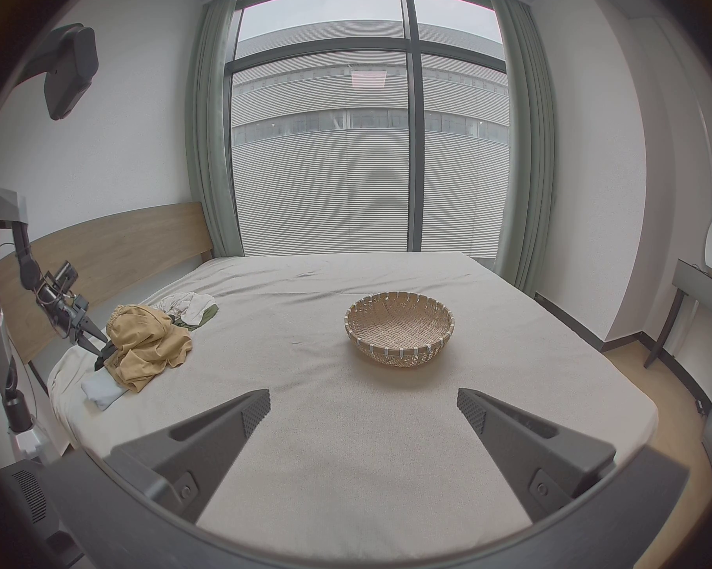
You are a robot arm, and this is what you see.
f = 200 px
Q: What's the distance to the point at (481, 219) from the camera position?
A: Approximately 1325 millimeters
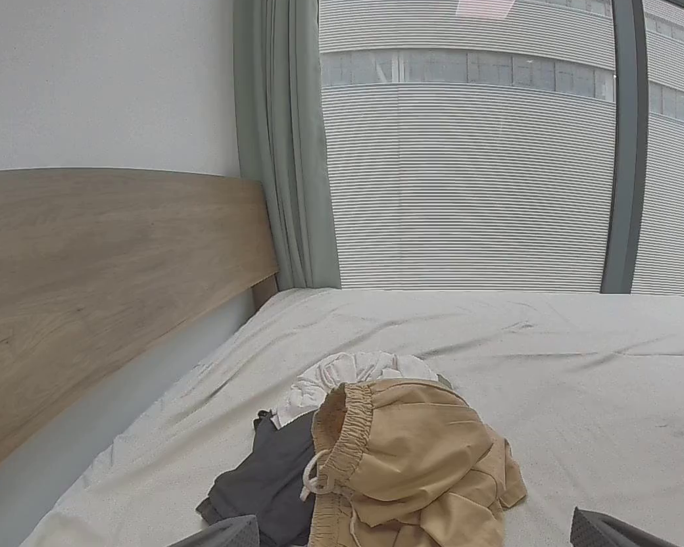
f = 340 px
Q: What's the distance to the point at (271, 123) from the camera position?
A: Approximately 1370 millimeters
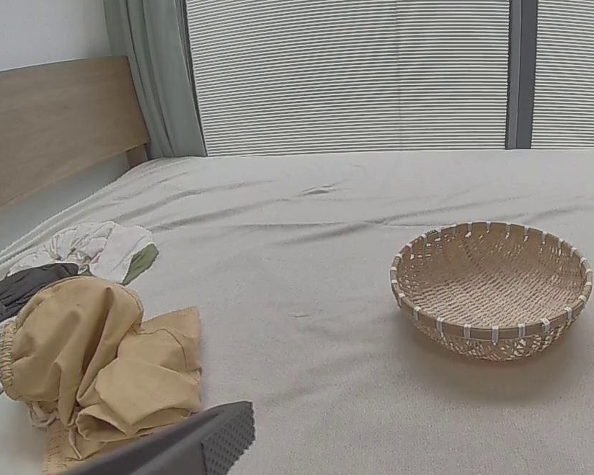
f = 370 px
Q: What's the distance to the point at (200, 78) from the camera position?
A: Approximately 1628 millimeters
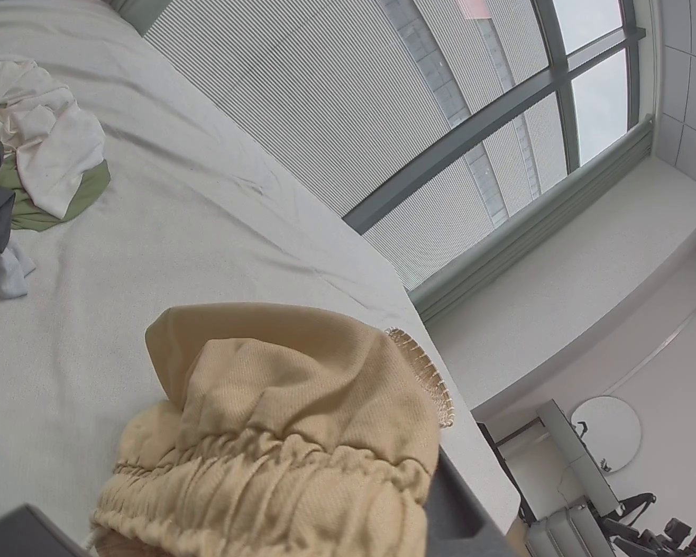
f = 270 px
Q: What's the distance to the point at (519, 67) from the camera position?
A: Approximately 1126 millimeters
